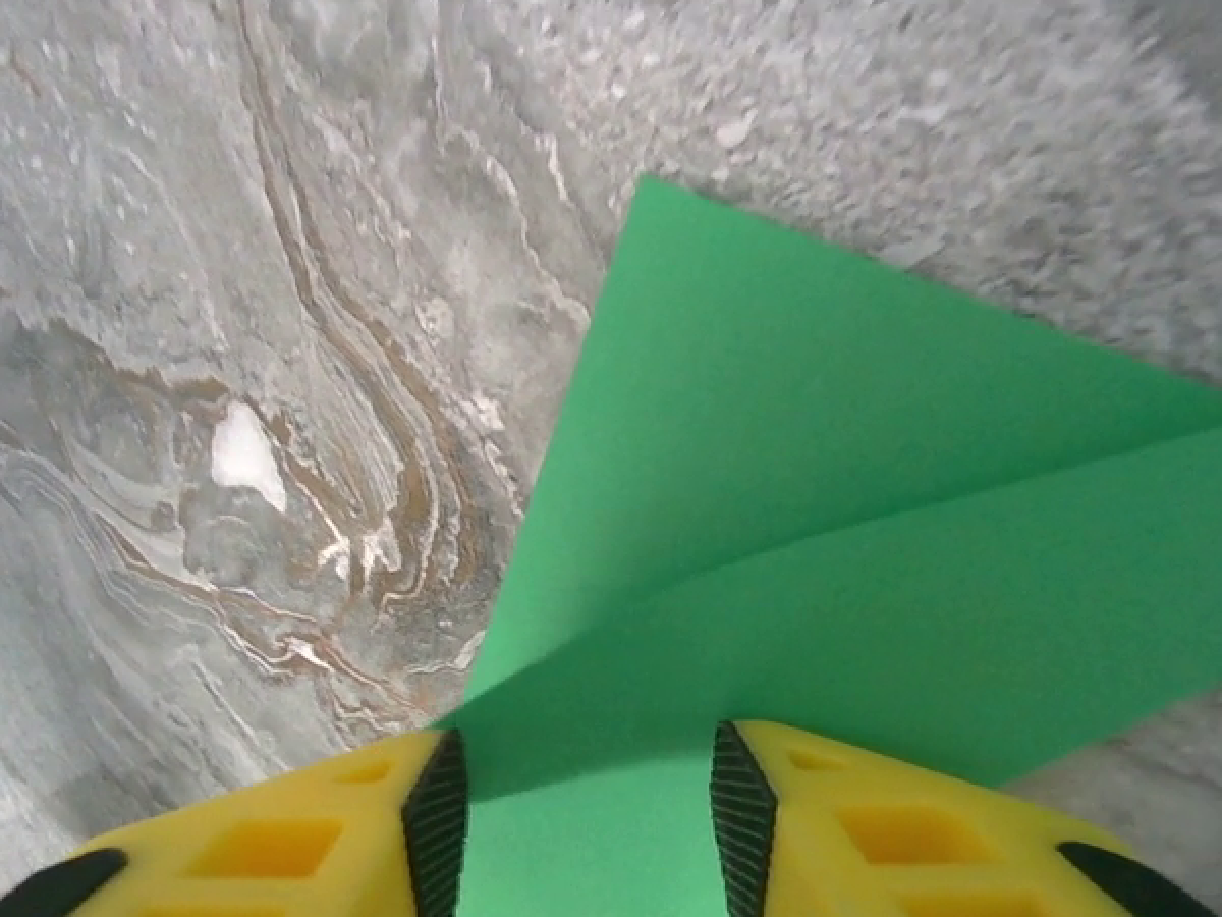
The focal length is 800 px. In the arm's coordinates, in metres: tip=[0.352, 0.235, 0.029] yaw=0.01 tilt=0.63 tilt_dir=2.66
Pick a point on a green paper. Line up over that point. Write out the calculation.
Green paper: at (848, 502)
Spot straight below the gripper: (632, 726)
Offset right in the image ≈ 0.025 m
Offset up in the image ≈ 0.032 m
Image right, in the arm's axes = (cos(yaw), sin(yaw)) = (cos(0.01), sin(0.01)) = (1.000, 0.010)
Image up, in the arm's axes = (-sin(yaw), cos(yaw)) = (-0.010, 1.000)
Move = offset right * image right + offset up * image up = 0.025 * (1.000, 0.010) + 0.032 * (-0.010, 1.000) = (0.025, 0.032) m
Goal = tip + move = (0.352, 0.235) + (0.025, 0.032) = (0.377, 0.267) m
Distance to move = sqrt(0.025^2 + 0.032^2) = 0.041 m
Lined up already (within 0.02 m)? 0.041 >= 0.02, so no
